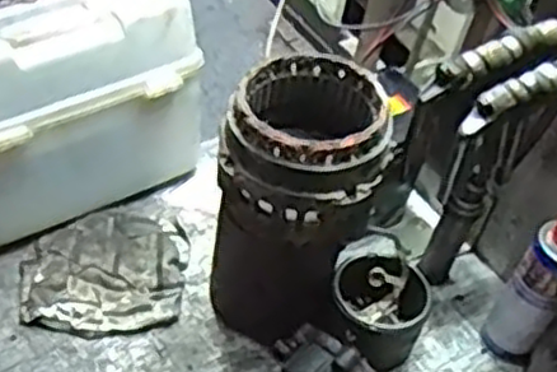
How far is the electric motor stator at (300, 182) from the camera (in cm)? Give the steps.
Opposite edges: (291, 54), (272, 344)
True size ≈ 25.0 cm
Apparent size = √((291 − 272)² + (344 − 54)²) = 291 px
Focal length ≈ 850 px
Distance = focal length × true size ÷ apparent size = 850 × 25.0 ÷ 291 = 73.0 cm
